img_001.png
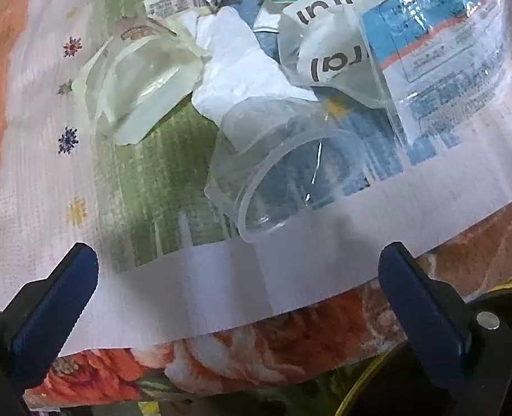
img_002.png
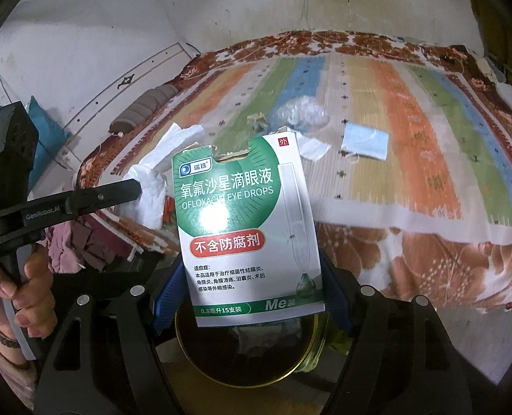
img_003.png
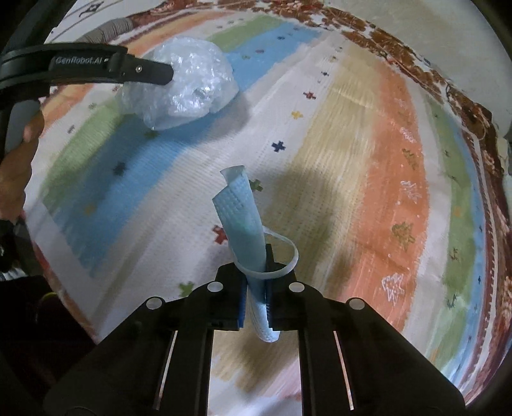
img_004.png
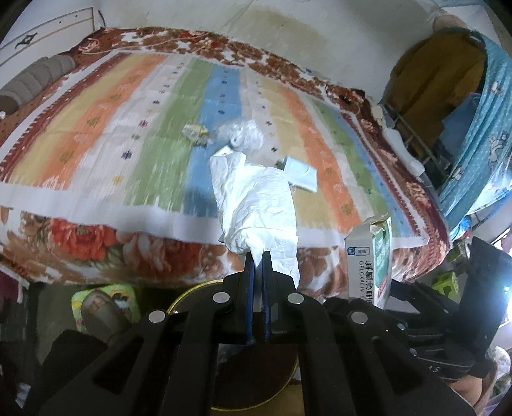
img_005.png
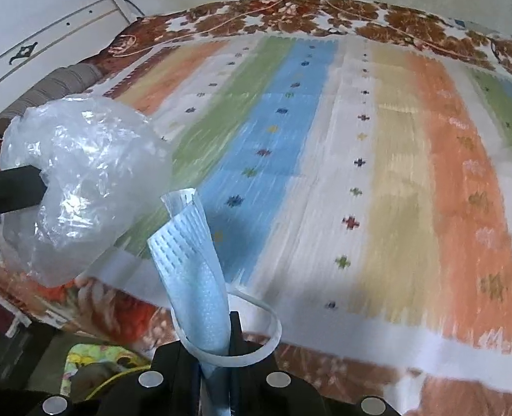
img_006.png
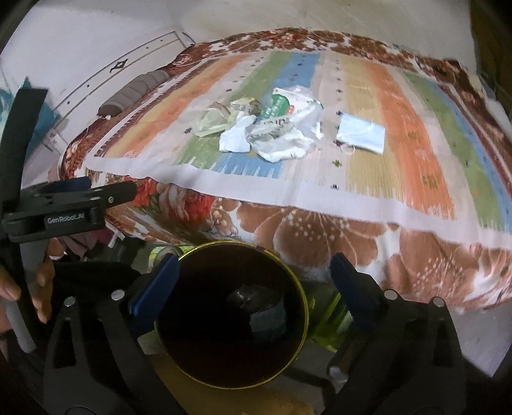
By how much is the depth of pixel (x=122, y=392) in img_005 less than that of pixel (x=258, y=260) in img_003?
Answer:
0.9 inches
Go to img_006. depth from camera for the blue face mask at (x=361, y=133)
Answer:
11.8 inches
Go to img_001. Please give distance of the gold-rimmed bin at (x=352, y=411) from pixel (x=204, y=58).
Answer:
10.3 inches
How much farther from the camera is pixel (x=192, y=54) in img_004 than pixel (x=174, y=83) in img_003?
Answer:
23.9 inches
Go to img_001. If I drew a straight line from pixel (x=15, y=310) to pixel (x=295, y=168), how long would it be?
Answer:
6.2 inches
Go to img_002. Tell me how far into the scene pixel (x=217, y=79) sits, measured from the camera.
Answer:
32.8 inches
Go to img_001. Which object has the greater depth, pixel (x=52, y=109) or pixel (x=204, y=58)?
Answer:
pixel (x=52, y=109)
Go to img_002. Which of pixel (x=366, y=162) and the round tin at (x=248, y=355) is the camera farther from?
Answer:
the round tin at (x=248, y=355)
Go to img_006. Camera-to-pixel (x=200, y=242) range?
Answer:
14.8 inches
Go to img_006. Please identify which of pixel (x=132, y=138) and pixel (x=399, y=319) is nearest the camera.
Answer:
pixel (x=399, y=319)
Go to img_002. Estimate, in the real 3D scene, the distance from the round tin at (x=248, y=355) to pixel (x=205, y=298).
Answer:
16.4 inches
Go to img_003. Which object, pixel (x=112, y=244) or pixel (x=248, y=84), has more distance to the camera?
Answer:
pixel (x=248, y=84)
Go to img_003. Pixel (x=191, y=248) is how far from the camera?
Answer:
6.3 inches
